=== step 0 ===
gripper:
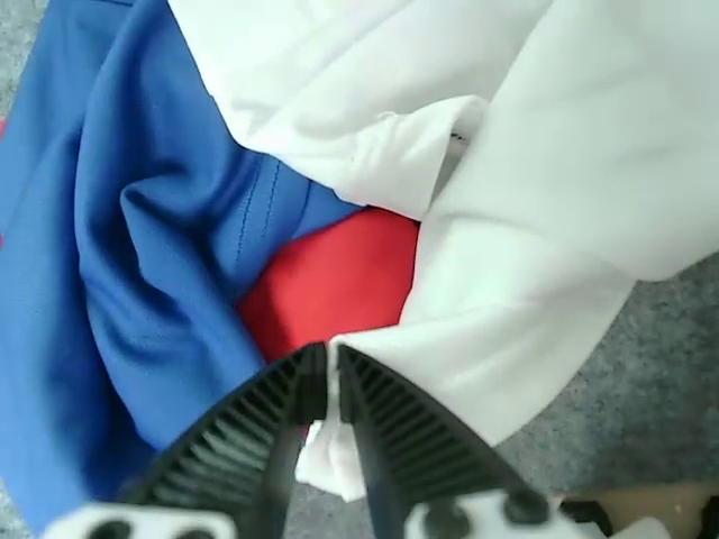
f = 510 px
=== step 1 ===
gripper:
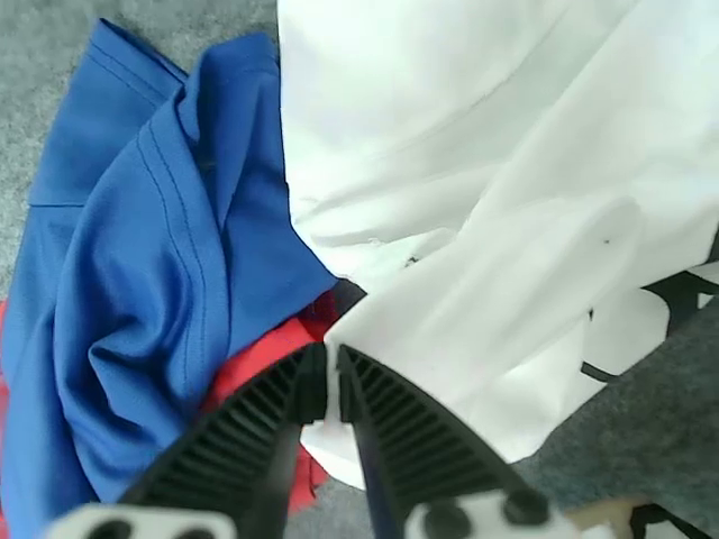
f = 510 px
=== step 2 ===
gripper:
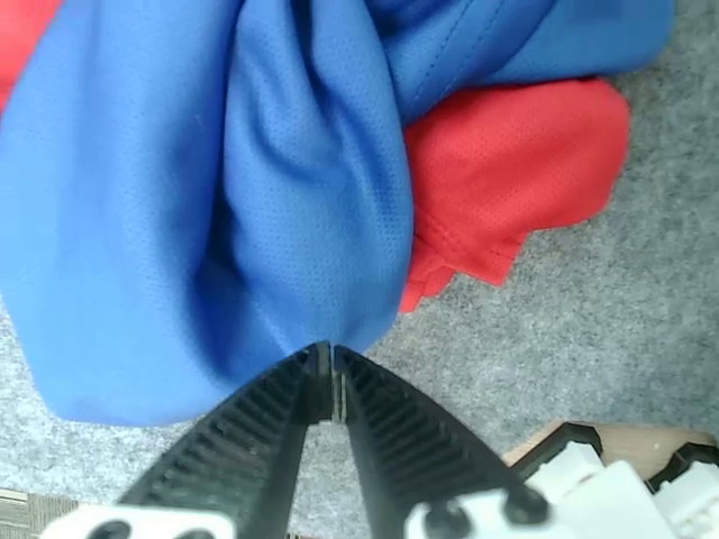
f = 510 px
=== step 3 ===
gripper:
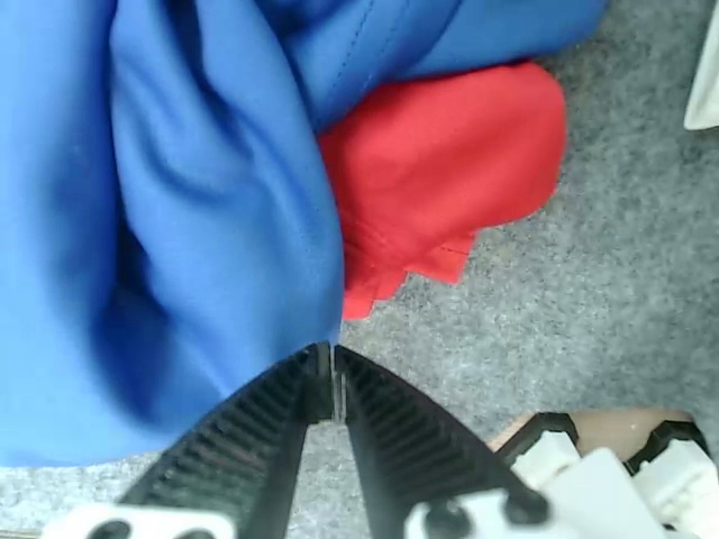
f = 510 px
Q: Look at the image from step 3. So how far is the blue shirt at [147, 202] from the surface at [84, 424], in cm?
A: It comes to 5.3 centimetres.
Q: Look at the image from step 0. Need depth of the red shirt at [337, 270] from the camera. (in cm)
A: It's about 16.1 centimetres away.
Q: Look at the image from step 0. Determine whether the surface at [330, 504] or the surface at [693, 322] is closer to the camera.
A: The surface at [693, 322] is nearer the lens.
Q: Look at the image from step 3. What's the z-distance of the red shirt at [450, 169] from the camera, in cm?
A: I'd say 12.9 centimetres.
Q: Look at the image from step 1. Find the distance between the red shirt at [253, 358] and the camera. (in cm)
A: 20.5 centimetres or so.
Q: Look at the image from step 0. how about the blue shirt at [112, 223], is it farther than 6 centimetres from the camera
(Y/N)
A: Y.
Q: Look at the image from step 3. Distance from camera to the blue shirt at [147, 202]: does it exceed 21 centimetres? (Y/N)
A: N.
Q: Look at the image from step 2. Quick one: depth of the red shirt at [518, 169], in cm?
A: Roughly 13.8 centimetres from the viewpoint.
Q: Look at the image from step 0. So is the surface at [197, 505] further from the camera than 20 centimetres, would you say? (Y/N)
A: N.
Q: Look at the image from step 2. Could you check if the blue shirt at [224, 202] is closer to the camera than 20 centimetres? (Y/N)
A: Y.
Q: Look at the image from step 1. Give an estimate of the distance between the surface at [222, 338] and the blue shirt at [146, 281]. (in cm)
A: Approximately 3.8 centimetres.
